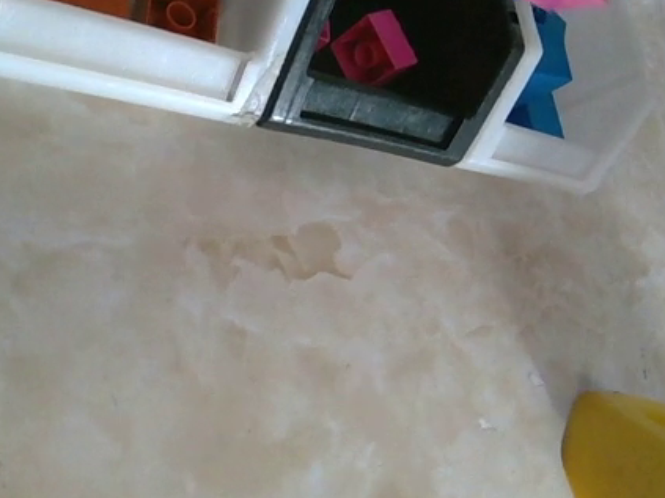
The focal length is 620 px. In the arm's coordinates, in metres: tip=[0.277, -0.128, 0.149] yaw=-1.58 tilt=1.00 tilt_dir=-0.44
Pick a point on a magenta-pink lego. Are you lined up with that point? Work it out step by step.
Magenta-pink lego: at (374, 52)
Spot straight below the gripper: (25, 443)
Error right in the image ≈ 0.137 m
Error up in the image ≈ 0.187 m
Image right, in the arm's axes = (cos(yaw), sin(yaw)) = (cos(-1.58), sin(-1.58)) = (-0.009, -1.000)
Image up, in the arm's axes = (-sin(yaw), cos(yaw)) = (1.000, -0.009)
Move = error right · image right + error up · image up = 0.137 · (-0.009, -1.000) + 0.187 · (1.000, -0.009) = (0.186, -0.139) m
Goal = tip + move = (0.277, -0.128) + (0.186, -0.139) = (0.463, -0.267) m
Length of the move = √(0.186² + (-0.139)²) = 0.232 m
Lined up (within 0.02 m)? 0.232 ≥ 0.02, so no
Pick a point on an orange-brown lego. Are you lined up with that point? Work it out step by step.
Orange-brown lego: at (172, 5)
Spot straight below the gripper: (25, 443)
Error right in the image ≈ 0.027 m
Error up in the image ≈ 0.169 m
Image right, in the arm's axes = (cos(yaw), sin(yaw)) = (cos(-1.58), sin(-1.58)) = (-0.009, -1.000)
Image up, in the arm's axes = (-sin(yaw), cos(yaw)) = (1.000, -0.009)
Move = error right · image right + error up · image up = 0.027 · (-0.009, -1.000) + 0.169 · (1.000, -0.009) = (0.169, -0.029) m
Goal = tip + move = (0.277, -0.128) + (0.169, -0.029) = (0.446, -0.157) m
Length of the move = √(0.169² + (-0.029)²) = 0.171 m
Lined up (within 0.02 m)? 0.171 ≥ 0.02, so no
